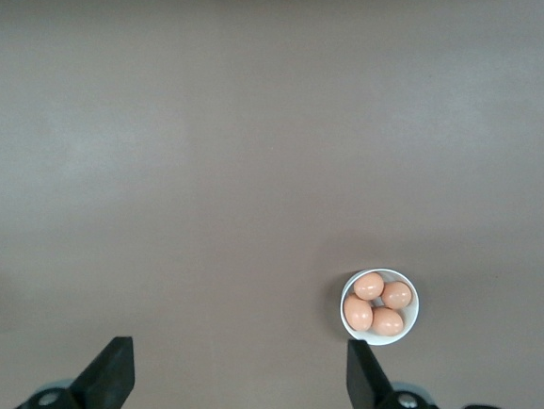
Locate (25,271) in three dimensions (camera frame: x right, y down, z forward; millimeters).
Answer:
(-391, 107, 566)

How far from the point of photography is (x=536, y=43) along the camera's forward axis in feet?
1.84

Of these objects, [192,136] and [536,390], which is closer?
[192,136]

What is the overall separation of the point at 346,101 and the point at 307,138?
8.2cm

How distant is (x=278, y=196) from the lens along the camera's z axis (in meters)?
0.57

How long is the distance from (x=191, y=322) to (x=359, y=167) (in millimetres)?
363

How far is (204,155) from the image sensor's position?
560 millimetres

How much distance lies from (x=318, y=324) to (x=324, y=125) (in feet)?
1.04

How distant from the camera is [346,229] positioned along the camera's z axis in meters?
0.58

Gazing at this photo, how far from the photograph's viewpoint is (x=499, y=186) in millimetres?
577

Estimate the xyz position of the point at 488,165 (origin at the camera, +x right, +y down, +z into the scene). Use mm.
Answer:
(339, -61, 574)

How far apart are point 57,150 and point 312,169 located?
1.288 feet

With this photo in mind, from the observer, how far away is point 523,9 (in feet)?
1.83

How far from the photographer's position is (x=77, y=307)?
57.3cm

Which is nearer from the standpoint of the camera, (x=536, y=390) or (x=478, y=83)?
(x=478, y=83)

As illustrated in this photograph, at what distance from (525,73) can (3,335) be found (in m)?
0.92

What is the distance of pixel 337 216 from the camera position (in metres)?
0.57

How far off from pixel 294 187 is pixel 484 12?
0.39 metres

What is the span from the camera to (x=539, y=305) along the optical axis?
594 millimetres

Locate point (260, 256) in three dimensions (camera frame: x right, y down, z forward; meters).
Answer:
(-0.019, 0.083, 0.575)

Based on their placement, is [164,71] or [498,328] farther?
[498,328]
